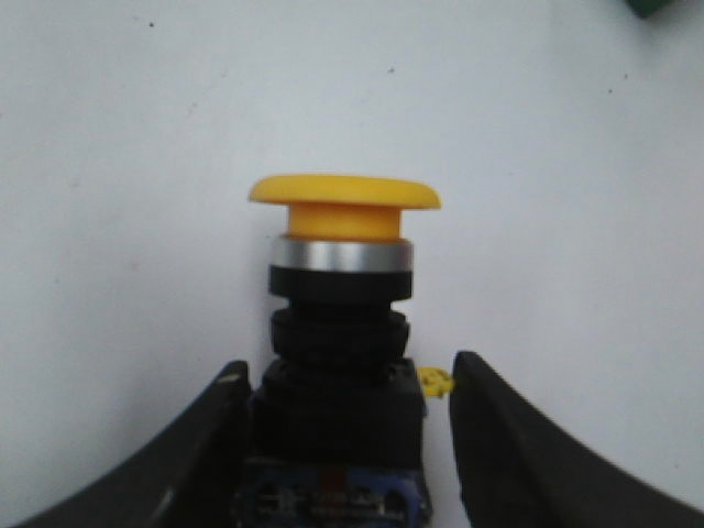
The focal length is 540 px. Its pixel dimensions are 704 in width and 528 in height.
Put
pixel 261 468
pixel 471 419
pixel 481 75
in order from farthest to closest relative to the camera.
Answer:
pixel 481 75 → pixel 471 419 → pixel 261 468

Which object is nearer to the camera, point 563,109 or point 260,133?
point 260,133

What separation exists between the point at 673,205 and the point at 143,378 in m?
0.18

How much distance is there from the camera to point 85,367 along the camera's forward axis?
0.15 meters

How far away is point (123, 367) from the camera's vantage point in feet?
0.51

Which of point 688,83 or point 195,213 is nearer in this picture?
point 195,213

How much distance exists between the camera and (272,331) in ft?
0.35

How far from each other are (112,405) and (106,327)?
2.2 centimetres

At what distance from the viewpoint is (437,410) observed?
0.17m

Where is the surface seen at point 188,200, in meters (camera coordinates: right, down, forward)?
(-0.046, -0.015, 0.158)

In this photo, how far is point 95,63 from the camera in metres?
0.15

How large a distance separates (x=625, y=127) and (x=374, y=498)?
0.15 m

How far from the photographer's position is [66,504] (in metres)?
0.07

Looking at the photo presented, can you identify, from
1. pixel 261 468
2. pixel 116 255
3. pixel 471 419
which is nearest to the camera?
pixel 261 468

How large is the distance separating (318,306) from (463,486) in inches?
1.72

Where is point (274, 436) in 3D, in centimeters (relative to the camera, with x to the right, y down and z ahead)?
(-1.3, 3.2, 9.3)

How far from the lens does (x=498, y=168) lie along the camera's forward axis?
17.8 cm

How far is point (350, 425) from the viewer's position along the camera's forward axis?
92 millimetres

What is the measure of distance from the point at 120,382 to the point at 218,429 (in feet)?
0.26

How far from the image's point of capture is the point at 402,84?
170mm

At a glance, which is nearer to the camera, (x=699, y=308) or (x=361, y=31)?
(x=361, y=31)

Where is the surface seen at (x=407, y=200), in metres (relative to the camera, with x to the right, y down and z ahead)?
(0.011, -0.009, 0.099)
